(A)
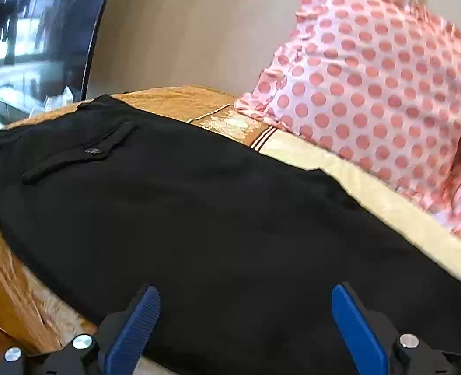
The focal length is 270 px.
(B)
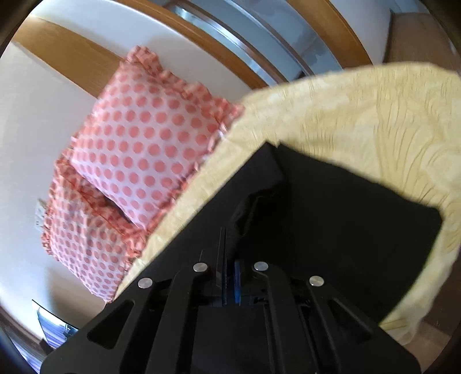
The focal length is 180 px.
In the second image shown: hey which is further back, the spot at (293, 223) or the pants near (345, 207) spot at (293, 223)
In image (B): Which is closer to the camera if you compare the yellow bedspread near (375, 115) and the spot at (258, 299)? spot at (258, 299)
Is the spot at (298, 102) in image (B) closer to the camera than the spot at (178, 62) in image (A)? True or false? True.
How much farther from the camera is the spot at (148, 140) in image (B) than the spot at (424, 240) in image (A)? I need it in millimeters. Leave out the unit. 58
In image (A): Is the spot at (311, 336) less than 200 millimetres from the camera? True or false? True.
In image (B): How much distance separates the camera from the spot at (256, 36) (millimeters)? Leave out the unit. 1569
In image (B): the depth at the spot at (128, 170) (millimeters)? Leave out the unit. 384
